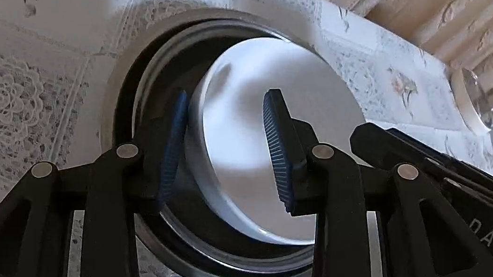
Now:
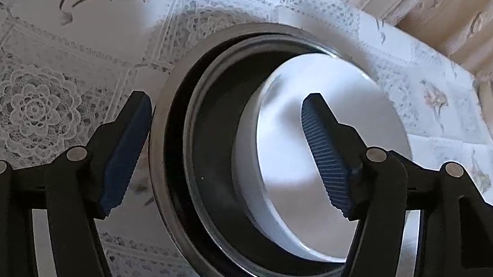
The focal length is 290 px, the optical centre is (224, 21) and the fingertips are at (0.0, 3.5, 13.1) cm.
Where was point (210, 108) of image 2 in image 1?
[161, 92]
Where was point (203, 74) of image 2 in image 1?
[151, 59]
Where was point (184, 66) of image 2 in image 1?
[134, 50]
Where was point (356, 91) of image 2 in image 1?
[306, 75]
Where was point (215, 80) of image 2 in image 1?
[165, 65]
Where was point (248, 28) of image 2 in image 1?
[199, 14]
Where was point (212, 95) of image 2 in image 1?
[162, 80]
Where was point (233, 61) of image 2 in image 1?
[183, 46]
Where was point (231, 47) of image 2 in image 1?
[181, 32]
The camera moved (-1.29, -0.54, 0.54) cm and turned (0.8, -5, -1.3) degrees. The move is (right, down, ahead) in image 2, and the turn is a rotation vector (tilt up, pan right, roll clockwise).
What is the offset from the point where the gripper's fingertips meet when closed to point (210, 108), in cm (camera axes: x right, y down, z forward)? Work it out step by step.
Same point in image 1: (161, 92)
Lens distortion: too large to triangulate
Estimated depth ≈ 13.0 cm
Right of the camera ≈ -0.7 cm
Down from the camera ≈ 4.1 cm
From the fingertips = (right, down, depth) - fingertips = (-0.7, 4.1, 13.0) - (0.0, 3.5, 13.1) = (-0.7, 0.6, -0.1) cm
If I closed now, would that point be between the fingertips? yes
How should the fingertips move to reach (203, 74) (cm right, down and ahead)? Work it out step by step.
Same point in image 1: (151, 59)
Lens distortion: small
With the camera's turn undone = (151, 59) rotated by (-0.8, 5, 1.3) degrees = (176, 61)
Parallax in x = 176 - 203 = -27 px
Pixels from centre = 176 - 224 = -48 px
Depth = (focal length * move right - pixels from centre * move ahead) / parallax = (290 * (-1.29) - (-48) * 0.54) / (-27) = (-374.1 - (-25.92)) / (-27) = -348.18 / (-27) = 12.9 cm
Right of the camera = (x - centre x) * depth / focal length = (203 - 224) * 12.9 / 290 = -0.9 cm
Down from the camera = (y - centre y) * depth / focal length = (74 - 21) * 12.9 / 290 = 2.4 cm
From the fingertips = (right, down, depth) - fingertips = (-0.9, 2.4, 12.9) - (0.0, 3.5, 13.1) = (-0.9, -1.1, -0.2) cm
If I closed now, would that point be between the fingertips? maybe
